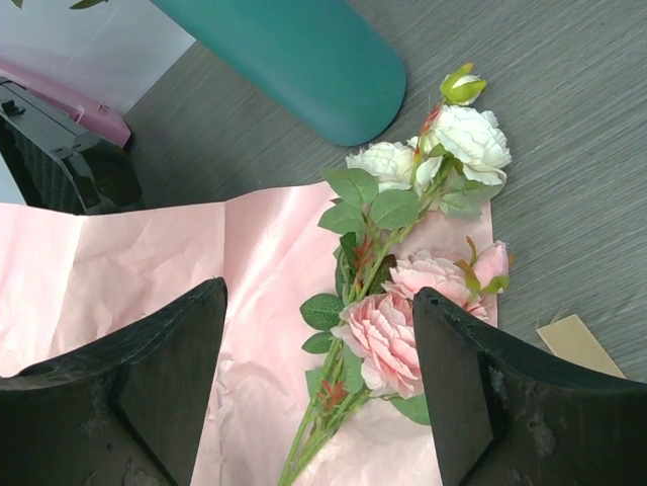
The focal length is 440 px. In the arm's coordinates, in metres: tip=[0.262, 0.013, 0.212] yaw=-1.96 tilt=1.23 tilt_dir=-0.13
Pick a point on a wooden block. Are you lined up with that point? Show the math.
Wooden block: pixel (565, 334)
Where the gripper would land if lowered vertically: (486, 330)
Gap right in the image ≈ 0.049 m
Gap up in the image ≈ -0.005 m
Image right, in the arm's axes = (cos(yaw), sin(yaw)) = (cos(-1.96), sin(-1.96)) = (-0.379, -0.925)
Image up, in the arm's axes = (-sin(yaw), cos(yaw)) = (0.925, -0.379)
Move = gap right · image right + gap up · image up = 0.049 · (-0.379, -0.925) + (-0.005) · (0.925, -0.379) = (-0.023, -0.043) m
Goal = tip + move = (0.262, 0.013) + (-0.023, -0.043) = (0.239, -0.030) m
Distance to move = √((-0.023)² + (-0.043)²) = 0.049 m
Lined up (within 0.02 m)? 0.049 ≥ 0.02, so no
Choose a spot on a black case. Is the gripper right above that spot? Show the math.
Black case: pixel (72, 169)
Where the gripper would land if lowered vertically: (486, 330)
Gap right in the image ≈ -0.232 m
Gap up in the image ≈ 0.112 m
Image right, in the arm's axes = (cos(yaw), sin(yaw)) = (cos(-1.96), sin(-1.96)) = (-0.379, -0.925)
Image up, in the arm's axes = (-sin(yaw), cos(yaw)) = (0.925, -0.379)
Move = gap right · image right + gap up · image up = -0.232 · (-0.379, -0.925) + 0.112 · (0.925, -0.379) = (0.192, 0.172) m
Goal = tip + move = (0.262, 0.013) + (0.192, 0.172) = (0.454, 0.185) m
Distance to move = √(0.192² + 0.172²) = 0.258 m
Lined up (within 0.02 m)? 0.258 ≥ 0.02, so no
